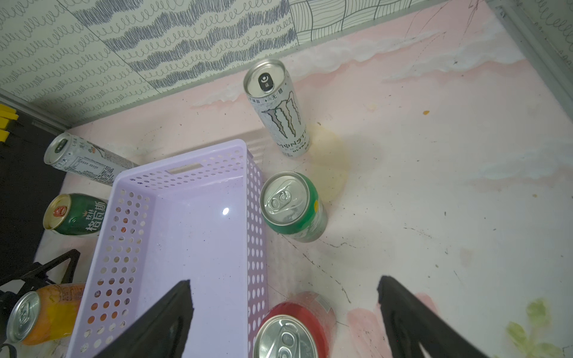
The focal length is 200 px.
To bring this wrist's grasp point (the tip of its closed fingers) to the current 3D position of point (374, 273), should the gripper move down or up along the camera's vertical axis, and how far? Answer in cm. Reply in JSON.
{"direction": "down", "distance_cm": 6.7}

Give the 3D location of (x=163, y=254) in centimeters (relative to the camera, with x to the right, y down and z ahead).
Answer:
(-21.8, 13.3, 36.3)

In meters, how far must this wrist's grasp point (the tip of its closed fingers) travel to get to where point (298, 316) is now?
0.098

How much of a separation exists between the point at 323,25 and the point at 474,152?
36.9 centimetres

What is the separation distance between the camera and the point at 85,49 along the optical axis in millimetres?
462

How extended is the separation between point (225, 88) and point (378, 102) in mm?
337

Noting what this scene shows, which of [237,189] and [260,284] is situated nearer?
[260,284]

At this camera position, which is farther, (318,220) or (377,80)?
(377,80)

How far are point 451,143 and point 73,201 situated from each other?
1.906 ft

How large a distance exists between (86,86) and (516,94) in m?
0.921

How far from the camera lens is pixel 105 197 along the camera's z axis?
470 mm

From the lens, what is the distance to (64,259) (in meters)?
0.369

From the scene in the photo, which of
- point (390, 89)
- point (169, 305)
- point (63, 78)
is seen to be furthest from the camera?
point (63, 78)

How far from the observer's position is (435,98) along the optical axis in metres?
0.315

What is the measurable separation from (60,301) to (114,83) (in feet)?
1.641

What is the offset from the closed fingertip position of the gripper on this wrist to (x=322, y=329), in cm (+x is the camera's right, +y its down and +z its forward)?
(3.3, 7.3, 7.7)

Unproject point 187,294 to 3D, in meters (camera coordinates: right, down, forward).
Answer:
(-0.044, 0.052, 0.093)

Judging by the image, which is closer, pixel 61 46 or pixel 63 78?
pixel 61 46

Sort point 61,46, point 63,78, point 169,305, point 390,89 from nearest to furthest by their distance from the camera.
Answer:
point 169,305
point 390,89
point 61,46
point 63,78

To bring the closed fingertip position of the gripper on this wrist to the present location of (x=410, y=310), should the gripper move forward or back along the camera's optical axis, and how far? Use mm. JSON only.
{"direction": "back", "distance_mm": 24}

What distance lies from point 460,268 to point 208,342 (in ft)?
1.120

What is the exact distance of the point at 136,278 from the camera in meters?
0.346

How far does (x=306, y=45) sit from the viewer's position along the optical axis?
1.504 feet

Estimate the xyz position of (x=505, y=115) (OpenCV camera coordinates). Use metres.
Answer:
(0.308, -0.077, 0.277)

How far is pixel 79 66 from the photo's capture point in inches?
19.66

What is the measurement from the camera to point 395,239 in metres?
0.264

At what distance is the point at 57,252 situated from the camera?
45.2 cm
